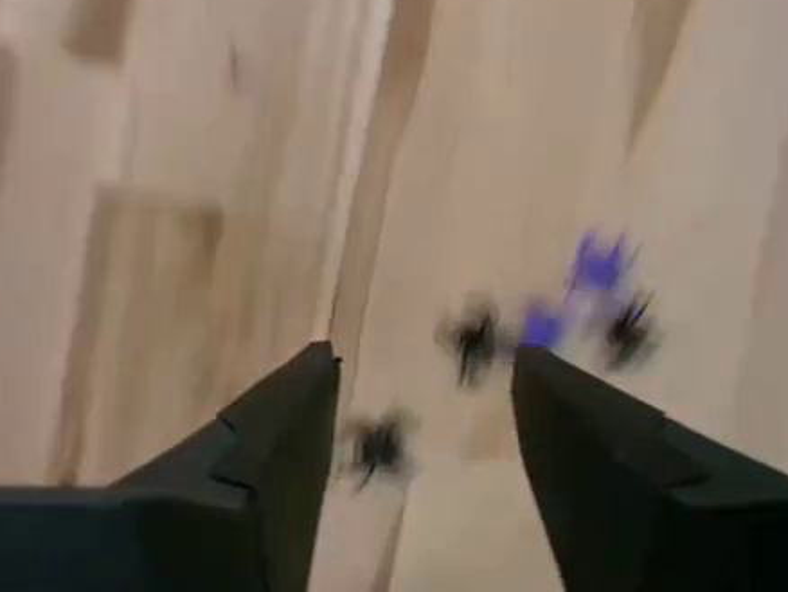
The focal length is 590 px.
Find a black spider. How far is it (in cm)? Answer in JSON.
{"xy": [632, 328], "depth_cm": 23.7}
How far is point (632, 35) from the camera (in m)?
0.230
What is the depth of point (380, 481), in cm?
22.1
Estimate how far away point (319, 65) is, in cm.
20.9
